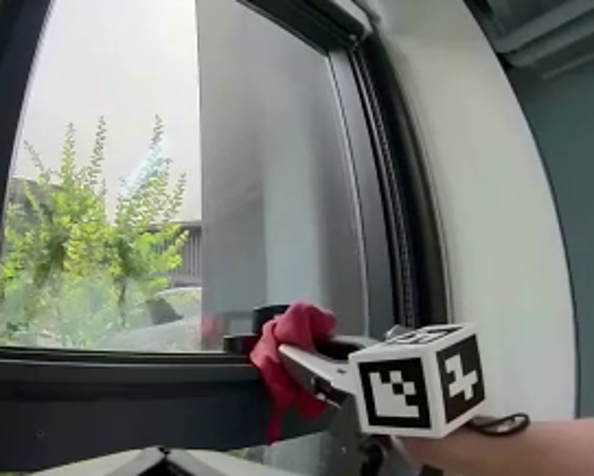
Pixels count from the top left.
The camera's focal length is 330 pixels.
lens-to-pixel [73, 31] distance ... 370 millimeters
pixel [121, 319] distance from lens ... 340 millimeters
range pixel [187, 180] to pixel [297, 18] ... 539 millimeters
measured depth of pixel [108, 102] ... 392 millimeters
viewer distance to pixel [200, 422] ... 280 millimeters
